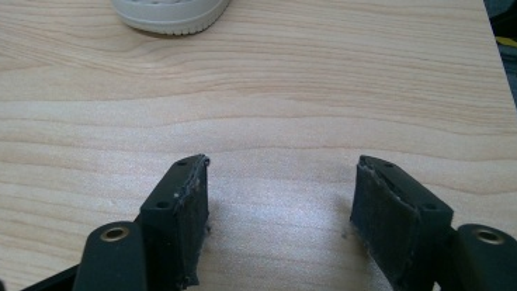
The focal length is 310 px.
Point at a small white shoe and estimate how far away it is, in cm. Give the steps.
Pixel: (165, 17)
Edge pixels: (121, 17), (218, 17)
Apparent size = 218 − 121 = 97 px
Real size ≈ 4.8 cm
Distance = focal length × real size ÷ apparent size = 310 × 4.8 ÷ 97 = 15.3 cm
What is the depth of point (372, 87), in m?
0.141
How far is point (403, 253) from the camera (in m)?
0.069
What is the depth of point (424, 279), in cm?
6.9
